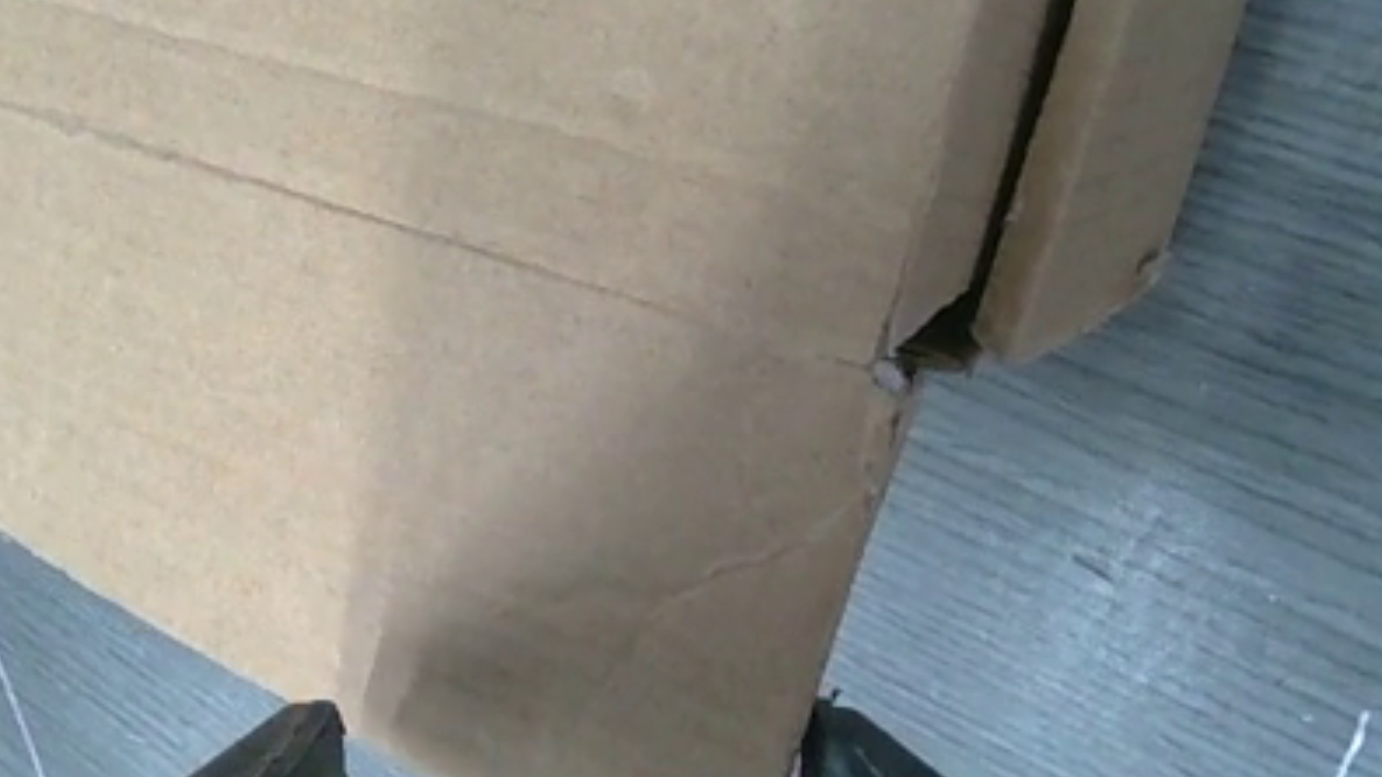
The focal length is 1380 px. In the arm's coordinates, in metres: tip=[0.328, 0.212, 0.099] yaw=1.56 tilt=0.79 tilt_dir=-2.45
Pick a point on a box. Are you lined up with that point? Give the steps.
Box: pixel (400, 176)
Spot straight below the gripper: (559, 723)
Gap right in the image ~ -0.017 m
Gap up in the image ~ 0.058 m
Image right, in the arm's axes = (cos(yaw), sin(yaw)) = (cos(1.56), sin(1.56)) = (0.011, 1.000)
Image up, in the arm's axes = (-sin(yaw), cos(yaw)) = (-1.000, 0.011)
Move = gap right * image right + gap up * image up = -0.017 * (0.011, 1.000) + 0.058 * (-1.000, 0.011) = (-0.058, -0.016) m
New position = tip + move = (0.328, 0.212) + (-0.058, -0.016) = (0.270, 0.196) m
Distance to move = sqrt((-0.058)**2 + (-0.016)**2) = 0.060 m
Lined up (within 0.02 m)? 0.060 >= 0.02, so no
